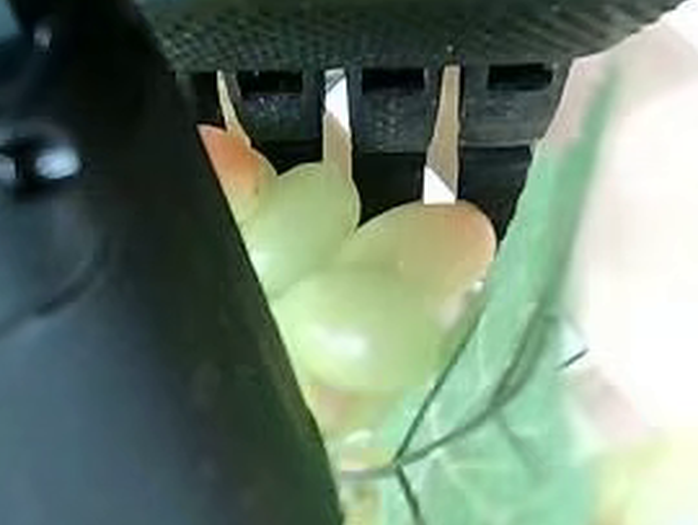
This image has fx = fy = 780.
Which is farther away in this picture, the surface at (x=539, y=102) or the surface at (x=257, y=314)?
the surface at (x=539, y=102)
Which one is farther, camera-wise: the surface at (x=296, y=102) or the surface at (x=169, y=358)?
the surface at (x=296, y=102)
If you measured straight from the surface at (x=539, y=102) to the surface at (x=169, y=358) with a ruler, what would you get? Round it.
around 7 cm
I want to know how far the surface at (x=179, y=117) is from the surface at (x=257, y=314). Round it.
around 2 cm
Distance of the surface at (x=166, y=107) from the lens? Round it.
around 6 cm
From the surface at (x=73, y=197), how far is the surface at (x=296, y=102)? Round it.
around 7 cm
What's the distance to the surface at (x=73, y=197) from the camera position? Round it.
around 5 cm
